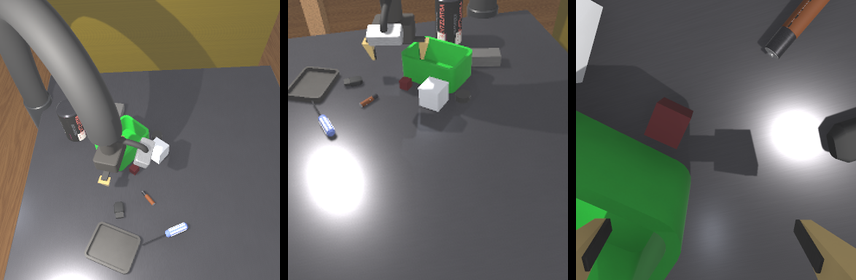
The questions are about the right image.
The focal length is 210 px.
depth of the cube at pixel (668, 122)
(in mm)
It's 113 millimetres away.

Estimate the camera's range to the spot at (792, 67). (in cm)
The depth is 12.5 centimetres.

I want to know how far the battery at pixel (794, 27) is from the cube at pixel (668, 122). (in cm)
Looks like 8.1 centimetres.

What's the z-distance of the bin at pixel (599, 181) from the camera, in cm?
The bin at pixel (599, 181) sits about 8.8 centimetres away.

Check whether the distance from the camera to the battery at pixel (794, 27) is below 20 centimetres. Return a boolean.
true

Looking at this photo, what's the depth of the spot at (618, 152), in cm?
Roughly 11.4 centimetres from the viewpoint.

